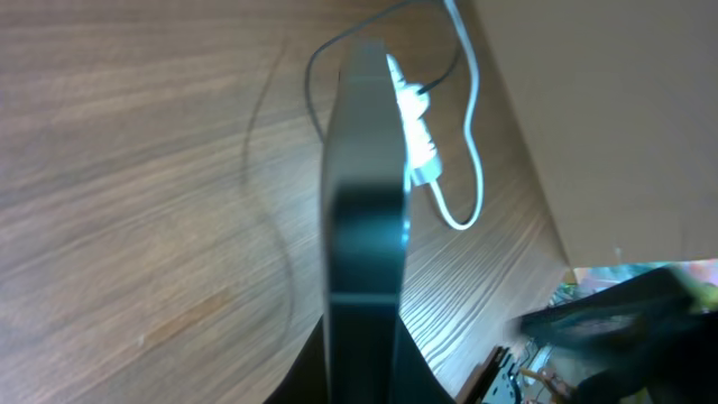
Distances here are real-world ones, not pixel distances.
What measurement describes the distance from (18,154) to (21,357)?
15.6 centimetres

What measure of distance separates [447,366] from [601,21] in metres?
0.690

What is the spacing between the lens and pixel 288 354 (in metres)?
0.399

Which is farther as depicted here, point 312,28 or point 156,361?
point 312,28

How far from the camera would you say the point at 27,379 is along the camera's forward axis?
0.878 ft

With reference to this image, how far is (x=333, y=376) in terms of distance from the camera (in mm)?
62

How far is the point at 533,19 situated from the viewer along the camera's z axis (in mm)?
757

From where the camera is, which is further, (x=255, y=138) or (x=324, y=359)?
(x=255, y=138)

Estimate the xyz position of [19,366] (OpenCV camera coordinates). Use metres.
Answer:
(-0.251, 0.120, 0.266)

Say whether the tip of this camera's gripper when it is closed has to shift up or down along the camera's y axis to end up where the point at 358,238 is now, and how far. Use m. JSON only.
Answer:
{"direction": "up", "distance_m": 0.029}

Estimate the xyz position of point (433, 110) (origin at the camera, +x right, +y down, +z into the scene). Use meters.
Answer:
(0.131, -0.165, 0.648)

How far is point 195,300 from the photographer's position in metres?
0.349

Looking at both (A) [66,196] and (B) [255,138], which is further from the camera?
(B) [255,138]

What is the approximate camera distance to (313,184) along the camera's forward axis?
18.04 inches

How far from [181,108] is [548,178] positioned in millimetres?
800

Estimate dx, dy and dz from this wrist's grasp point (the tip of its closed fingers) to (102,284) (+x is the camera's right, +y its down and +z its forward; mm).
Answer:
(-217, 35, 210)

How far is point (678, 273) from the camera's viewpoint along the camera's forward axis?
6.69 inches

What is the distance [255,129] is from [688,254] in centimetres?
87.0

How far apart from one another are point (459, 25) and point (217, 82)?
0.567 metres

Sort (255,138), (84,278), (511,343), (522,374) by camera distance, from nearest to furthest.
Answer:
(84,278) → (255,138) → (522,374) → (511,343)

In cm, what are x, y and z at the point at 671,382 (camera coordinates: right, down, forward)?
(15.2, 8.7, 17.6)

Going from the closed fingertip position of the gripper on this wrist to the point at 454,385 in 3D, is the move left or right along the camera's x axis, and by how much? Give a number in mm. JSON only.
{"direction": "right", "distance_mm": 149}

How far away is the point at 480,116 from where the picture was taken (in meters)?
0.750

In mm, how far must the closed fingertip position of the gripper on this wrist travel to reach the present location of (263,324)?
323

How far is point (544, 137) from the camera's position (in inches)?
32.62

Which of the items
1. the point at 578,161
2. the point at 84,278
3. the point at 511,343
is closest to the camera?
the point at 84,278

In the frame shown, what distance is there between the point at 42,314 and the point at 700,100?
953 mm
